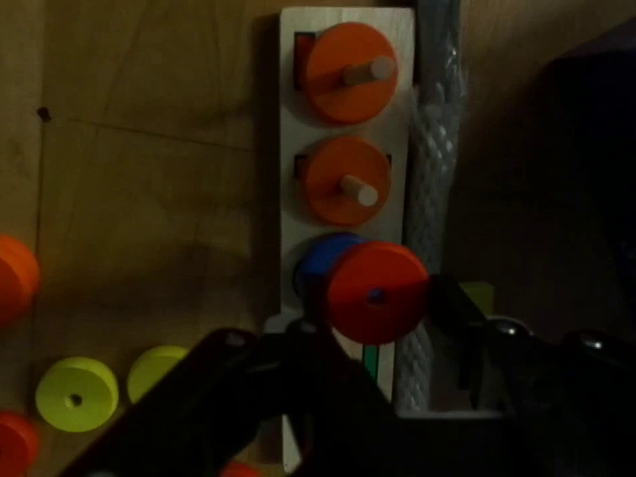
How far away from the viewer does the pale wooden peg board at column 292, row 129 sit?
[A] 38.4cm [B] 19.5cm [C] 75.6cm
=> [B] 19.5cm
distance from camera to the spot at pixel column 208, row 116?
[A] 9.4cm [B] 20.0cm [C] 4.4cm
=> [B] 20.0cm
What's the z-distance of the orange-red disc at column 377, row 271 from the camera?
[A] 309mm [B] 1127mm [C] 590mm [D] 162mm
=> [D] 162mm
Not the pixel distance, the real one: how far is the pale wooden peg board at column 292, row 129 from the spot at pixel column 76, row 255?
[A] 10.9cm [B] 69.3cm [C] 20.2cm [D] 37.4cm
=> [A] 10.9cm
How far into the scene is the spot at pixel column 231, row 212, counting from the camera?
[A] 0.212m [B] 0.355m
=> [A] 0.212m
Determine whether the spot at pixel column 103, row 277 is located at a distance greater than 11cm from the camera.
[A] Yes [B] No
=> [A] Yes
